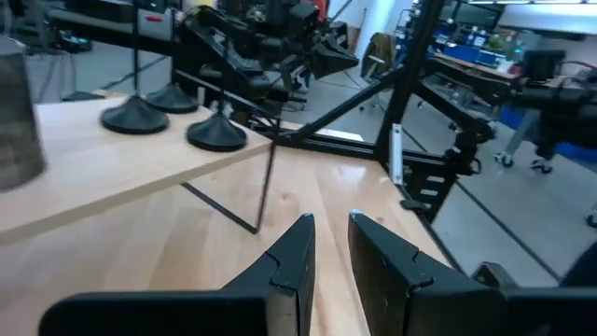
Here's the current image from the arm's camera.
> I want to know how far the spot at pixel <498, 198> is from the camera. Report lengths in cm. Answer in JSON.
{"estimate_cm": 281}
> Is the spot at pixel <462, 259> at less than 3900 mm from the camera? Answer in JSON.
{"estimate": true}
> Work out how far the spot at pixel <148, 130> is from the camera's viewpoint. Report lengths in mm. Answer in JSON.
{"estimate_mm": 316}
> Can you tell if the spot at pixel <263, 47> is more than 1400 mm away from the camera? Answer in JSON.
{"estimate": false}
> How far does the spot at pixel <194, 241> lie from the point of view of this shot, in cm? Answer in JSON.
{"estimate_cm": 40}
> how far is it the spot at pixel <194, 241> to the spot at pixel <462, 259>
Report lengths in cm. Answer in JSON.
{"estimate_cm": 195}
